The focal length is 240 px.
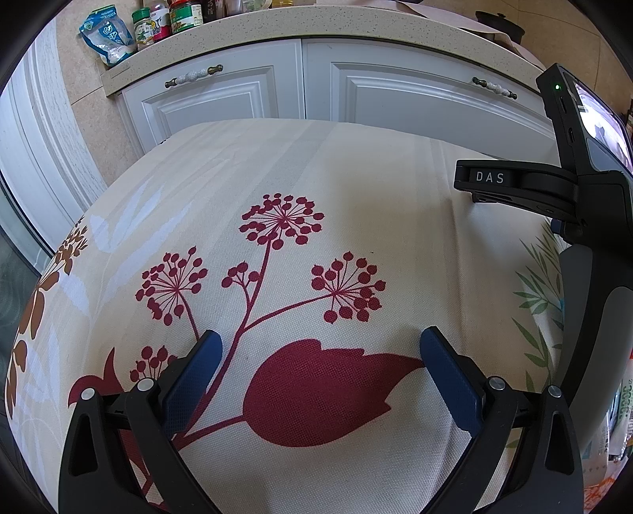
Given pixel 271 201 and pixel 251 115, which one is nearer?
pixel 271 201

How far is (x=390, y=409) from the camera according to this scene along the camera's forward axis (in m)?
0.089

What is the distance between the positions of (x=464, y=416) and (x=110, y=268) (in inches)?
9.09

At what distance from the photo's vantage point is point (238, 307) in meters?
0.120

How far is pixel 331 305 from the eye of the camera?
0.395ft

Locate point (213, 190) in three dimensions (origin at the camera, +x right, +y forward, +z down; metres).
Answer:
(-0.090, 0.183, -0.063)

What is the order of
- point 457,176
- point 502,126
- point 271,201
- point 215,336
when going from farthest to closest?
point 502,126 > point 271,201 > point 457,176 > point 215,336

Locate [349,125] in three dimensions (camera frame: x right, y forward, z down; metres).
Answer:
(0.035, 0.255, -0.167)

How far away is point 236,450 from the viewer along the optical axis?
7.8cm

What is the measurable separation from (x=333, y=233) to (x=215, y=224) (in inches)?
3.27

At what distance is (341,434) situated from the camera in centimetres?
8.4

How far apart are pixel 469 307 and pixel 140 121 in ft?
2.020

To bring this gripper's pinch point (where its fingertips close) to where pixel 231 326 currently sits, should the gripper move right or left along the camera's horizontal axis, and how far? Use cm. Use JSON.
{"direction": "left", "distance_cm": 4.4}

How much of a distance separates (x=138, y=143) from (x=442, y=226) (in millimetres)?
601

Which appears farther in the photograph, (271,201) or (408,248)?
(271,201)

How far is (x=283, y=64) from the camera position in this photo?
306 mm

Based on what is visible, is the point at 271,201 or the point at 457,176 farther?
the point at 271,201

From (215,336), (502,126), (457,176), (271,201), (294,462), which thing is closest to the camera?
(294,462)

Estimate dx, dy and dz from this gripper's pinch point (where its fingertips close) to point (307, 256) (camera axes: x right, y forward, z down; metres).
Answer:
(-0.007, 0.009, -0.040)

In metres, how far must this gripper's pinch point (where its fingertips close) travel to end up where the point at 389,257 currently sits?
0.057

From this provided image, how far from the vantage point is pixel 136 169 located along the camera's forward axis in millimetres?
229

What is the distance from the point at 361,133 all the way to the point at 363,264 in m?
0.182

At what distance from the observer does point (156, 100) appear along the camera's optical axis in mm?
317

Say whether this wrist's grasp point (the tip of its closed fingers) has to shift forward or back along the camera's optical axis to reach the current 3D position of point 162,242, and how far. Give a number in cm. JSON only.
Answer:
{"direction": "forward", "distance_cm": 1.9}

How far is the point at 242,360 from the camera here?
10.4cm

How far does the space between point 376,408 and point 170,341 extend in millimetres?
108

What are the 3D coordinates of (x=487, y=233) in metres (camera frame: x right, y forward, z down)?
(0.125, 0.149, -0.024)
